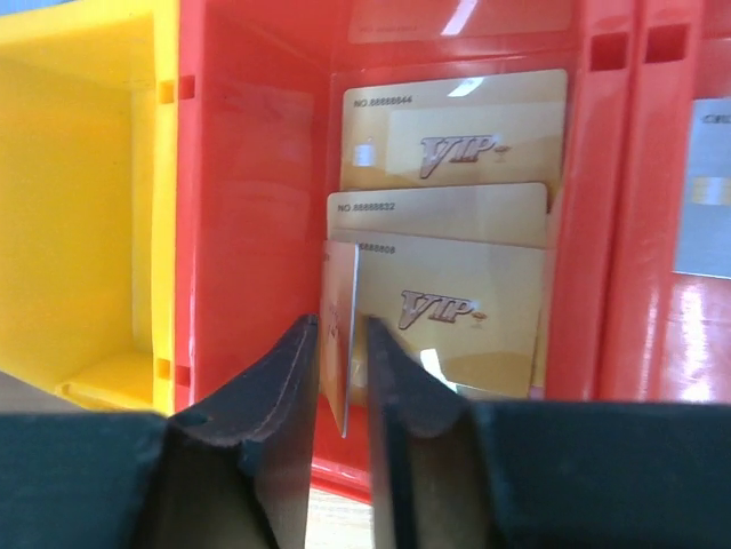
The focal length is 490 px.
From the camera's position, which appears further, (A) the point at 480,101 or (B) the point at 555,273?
(A) the point at 480,101

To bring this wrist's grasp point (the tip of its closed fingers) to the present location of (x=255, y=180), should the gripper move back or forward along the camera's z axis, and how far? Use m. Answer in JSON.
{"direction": "forward", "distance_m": 0.020}

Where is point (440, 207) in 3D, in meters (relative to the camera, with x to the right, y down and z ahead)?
(0.028, -0.026, 0.190)

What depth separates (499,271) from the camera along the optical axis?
0.182 metres

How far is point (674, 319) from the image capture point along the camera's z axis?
0.165 metres

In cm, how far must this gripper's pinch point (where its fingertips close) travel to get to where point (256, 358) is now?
4.3

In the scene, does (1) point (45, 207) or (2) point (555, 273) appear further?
(1) point (45, 207)

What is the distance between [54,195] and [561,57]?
222mm

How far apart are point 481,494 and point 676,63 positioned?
0.095 metres

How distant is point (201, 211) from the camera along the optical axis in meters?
0.148

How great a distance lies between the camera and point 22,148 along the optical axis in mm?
205

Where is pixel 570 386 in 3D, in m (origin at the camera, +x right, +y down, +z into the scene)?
(0.044, 0.024, 0.108)

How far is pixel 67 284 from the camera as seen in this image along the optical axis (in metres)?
0.233

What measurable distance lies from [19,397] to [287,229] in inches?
10.87

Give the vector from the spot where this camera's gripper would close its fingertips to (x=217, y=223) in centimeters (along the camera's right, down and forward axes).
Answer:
(-3.4, -3.3, 0.5)

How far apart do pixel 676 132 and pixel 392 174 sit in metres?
0.114

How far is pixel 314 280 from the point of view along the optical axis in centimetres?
20.8

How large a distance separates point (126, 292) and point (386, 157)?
6.43 inches

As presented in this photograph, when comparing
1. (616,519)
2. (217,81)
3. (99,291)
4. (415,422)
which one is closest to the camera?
(616,519)

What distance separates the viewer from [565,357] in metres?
0.108

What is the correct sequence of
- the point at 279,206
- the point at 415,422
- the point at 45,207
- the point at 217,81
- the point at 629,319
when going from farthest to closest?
1. the point at 45,207
2. the point at 279,206
3. the point at 217,81
4. the point at 629,319
5. the point at 415,422

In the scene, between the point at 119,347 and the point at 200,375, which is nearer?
the point at 200,375

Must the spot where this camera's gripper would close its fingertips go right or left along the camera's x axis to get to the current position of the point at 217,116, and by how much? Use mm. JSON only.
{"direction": "left", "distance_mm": 33}

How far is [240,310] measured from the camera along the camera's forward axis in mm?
168

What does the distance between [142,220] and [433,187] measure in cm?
16.0

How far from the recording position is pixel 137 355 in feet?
0.854

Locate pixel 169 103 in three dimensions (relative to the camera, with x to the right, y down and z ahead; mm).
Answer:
(-60, -52, 147)
